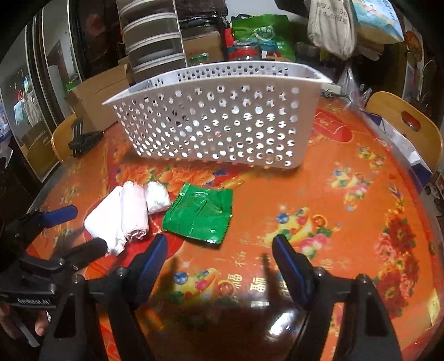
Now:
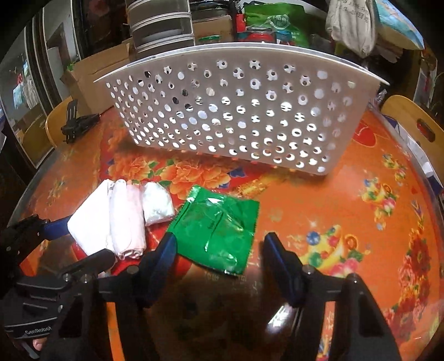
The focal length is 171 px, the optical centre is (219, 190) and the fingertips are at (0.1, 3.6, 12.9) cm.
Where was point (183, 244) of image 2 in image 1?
[176, 224]
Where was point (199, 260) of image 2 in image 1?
[187, 234]
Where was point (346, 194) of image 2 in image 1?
[315, 183]
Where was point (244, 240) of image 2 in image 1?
[222, 219]
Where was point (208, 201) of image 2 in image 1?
[196, 194]
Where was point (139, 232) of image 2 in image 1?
[143, 218]
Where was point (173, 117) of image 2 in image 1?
[167, 132]
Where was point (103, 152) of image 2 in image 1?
[109, 163]
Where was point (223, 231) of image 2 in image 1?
[206, 212]
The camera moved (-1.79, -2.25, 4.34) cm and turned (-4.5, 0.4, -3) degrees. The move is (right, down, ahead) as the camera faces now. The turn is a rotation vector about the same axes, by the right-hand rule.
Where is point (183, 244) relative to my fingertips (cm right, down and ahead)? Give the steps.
In image 1: (176, 224)
Lens distortion: small
With the camera's turn undone = (176, 224) rotated by (4.5, -0.4, 3) degrees = (174, 208)
Parallax in y = 208 - 244 = -36 px
Pixels from centre = 208 - 190 = 18 px
Depth = (focal length * move down - pixels from centre * move ahead) / parallax = (171 * (-2.25) - 18 * 4.34) / (-36) = (-384.75 - 78.12) / (-36) = -462.87 / (-36) = 12.9 cm
Right of the camera ≈ -2.9 cm
Down from the camera ≈ 4.3 cm
Offset = (right, down, depth) - fingertips = (-2.9, 4.3, 12.9) - (0.1, 3.6, 12.9) = (-3.0, 0.7, 0.0) cm
Between the fingers? maybe
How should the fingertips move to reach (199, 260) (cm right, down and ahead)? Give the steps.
In image 1: (187, 234)
Lens distortion: small
With the camera's turn undone = (187, 234) rotated by (4.5, -0.4, 3) degrees = (184, 218)
Parallax in y = 218 - 260 = -42 px
Pixels from centre = 218 - 190 = 28 px
Depth = (focal length * move down - pixels from centre * move ahead) / parallax = (171 * (-2.25) - 28 * 4.34) / (-42) = (-384.75 - 121.52) / (-42) = -506.27 / (-42) = 12.1 cm
Right of the camera ≈ -1.5 cm
Down from the camera ≈ 5.3 cm
Offset = (right, down, depth) - fingertips = (-1.5, 5.3, 12.1) - (0.1, 3.6, 12.9) = (-1.6, 1.7, -0.8) cm
Between the fingers? maybe
